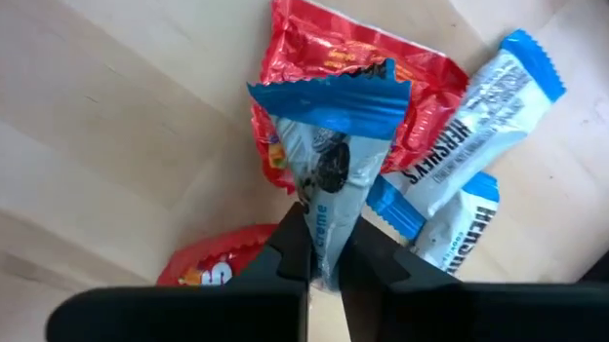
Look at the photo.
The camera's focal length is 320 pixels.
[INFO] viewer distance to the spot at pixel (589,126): 161 millimetres
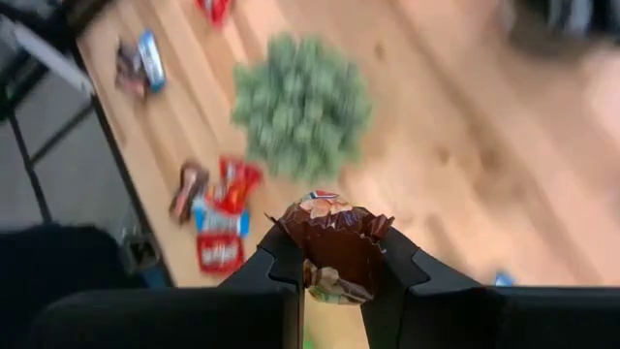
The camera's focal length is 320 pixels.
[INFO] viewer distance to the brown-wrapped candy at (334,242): 85 millimetres
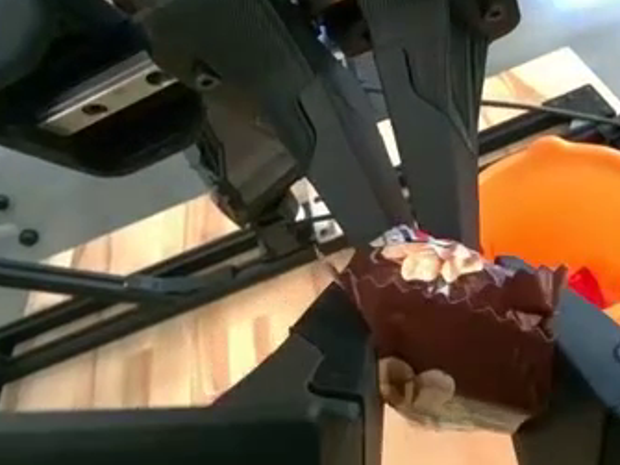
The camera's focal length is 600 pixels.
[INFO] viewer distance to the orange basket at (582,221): 476 millimetres
